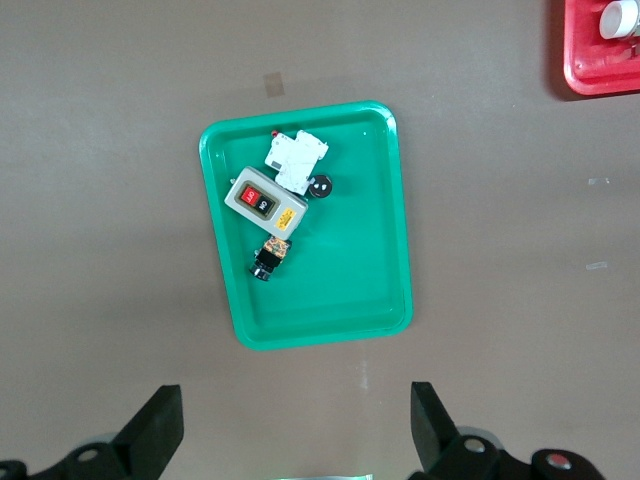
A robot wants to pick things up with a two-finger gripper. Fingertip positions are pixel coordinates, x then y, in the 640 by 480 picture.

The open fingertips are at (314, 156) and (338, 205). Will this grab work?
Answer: Yes

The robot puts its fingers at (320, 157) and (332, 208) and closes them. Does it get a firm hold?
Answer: Yes

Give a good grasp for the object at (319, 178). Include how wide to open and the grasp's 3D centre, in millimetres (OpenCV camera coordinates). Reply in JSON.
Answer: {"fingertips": [[302, 181], [338, 187]], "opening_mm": 50, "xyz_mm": [-4, -82, 529]}

